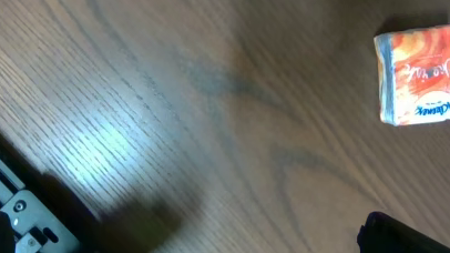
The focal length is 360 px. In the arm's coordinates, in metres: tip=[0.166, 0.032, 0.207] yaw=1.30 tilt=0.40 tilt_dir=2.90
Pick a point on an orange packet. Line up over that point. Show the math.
Orange packet: at (416, 51)
Going straight down, the gripper lands at: (185, 133)
Offset right in the picture ≈ 0.173 m
Offset up in the picture ≈ 0.068 m
Picture right, in the arm's axes = (cos(yaw), sin(yaw)) = (cos(1.30), sin(1.30)) = (0.267, 0.964)
Picture up, in the arm's axes = (-sin(yaw), cos(yaw)) = (-0.964, 0.267)
Move = offset right × picture right + offset up × picture up = 0.173 × (0.267, 0.964) + 0.068 × (-0.964, 0.267) = (-0.019, 0.185) m
Goal = tip + move = (0.166, 0.032) + (-0.019, 0.185) = (0.147, 0.217) m
Length of the move = √((-0.019)² + 0.185²) = 0.186 m
Lined up before the move (within 0.02 m)? 0.186 ≥ 0.02, so no
